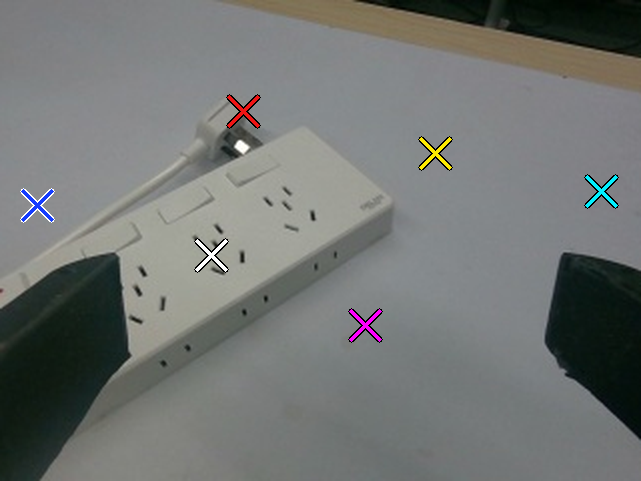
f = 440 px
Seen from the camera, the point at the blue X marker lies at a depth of two hundred seventy-five millimetres.
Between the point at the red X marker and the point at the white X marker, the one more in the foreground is the point at the white X marker.
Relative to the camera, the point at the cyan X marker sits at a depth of two hundred seventy-two millimetres.
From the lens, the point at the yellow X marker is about two hundred ninety-six millimetres away.
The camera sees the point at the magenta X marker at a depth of two hundred nineteen millimetres.
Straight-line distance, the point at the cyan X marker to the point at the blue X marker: three hundred fifty-seven millimetres.
